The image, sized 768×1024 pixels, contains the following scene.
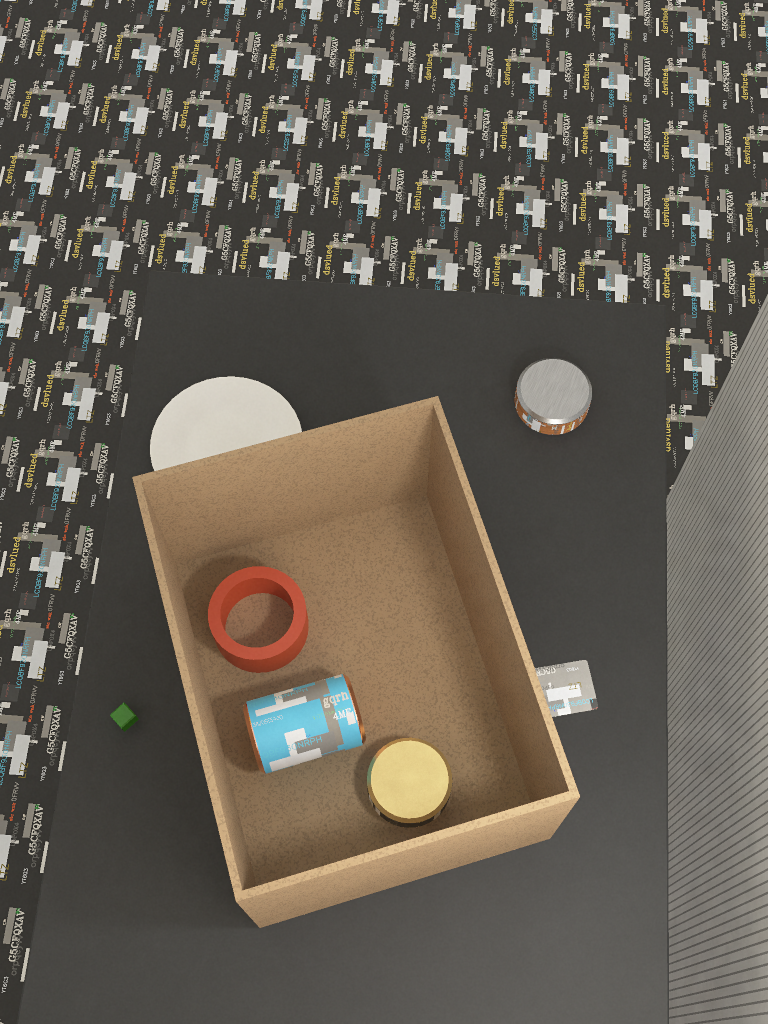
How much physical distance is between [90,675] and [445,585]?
0.388m

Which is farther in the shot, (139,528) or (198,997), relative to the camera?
(139,528)

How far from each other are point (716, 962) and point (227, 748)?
0.657m

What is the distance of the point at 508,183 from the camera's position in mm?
2627

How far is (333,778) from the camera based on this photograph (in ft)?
4.358

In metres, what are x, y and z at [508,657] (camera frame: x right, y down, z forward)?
(0.116, 0.136, 1.221)

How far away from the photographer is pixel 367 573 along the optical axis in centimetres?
141.5

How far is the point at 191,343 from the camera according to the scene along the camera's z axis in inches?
60.28

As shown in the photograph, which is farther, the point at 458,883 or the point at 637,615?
the point at 637,615

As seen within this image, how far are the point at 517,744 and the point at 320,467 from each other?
0.339 meters

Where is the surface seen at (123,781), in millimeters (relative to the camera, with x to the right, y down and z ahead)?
(-265, 275, 1330)

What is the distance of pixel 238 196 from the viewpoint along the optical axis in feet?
8.581

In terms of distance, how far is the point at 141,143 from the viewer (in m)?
2.667

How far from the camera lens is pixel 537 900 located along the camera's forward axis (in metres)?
1.284

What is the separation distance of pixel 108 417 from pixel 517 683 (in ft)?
4.617

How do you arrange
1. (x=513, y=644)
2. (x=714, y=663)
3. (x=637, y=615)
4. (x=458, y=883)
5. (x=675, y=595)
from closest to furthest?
(x=513, y=644) → (x=458, y=883) → (x=637, y=615) → (x=714, y=663) → (x=675, y=595)

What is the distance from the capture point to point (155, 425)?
57.92 inches
